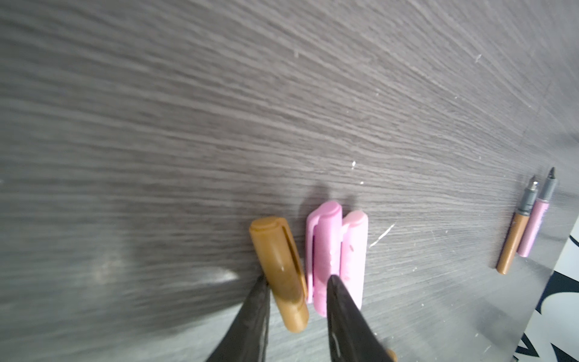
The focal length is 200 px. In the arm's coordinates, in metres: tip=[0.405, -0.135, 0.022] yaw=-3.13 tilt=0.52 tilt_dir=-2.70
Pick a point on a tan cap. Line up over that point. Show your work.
Tan cap: at (279, 269)
Going straight down, the gripper lands at: (295, 289)
Offset right in the image ≈ -0.009 m
Offset up in the image ≈ 0.016 m
Image right, in the arm's axes = (cos(yaw), sin(yaw)) = (cos(-3.13), sin(-3.13)) = (-1.000, -0.012)
Image up, in the arm's axes = (-sin(yaw), cos(yaw)) = (0.012, -1.000)
Move = offset right * image right + offset up * image up = -0.009 * (-1.000, -0.012) + 0.016 * (0.012, -1.000) = (0.009, -0.016) m
Goal = tip + move = (0.405, -0.135) + (0.009, -0.016) = (0.414, -0.151) m
Length of the move = sqrt(0.009^2 + (-0.016)^2) = 0.018 m
Lined up before the move (within 0.02 m)? 0.018 < 0.02, so yes
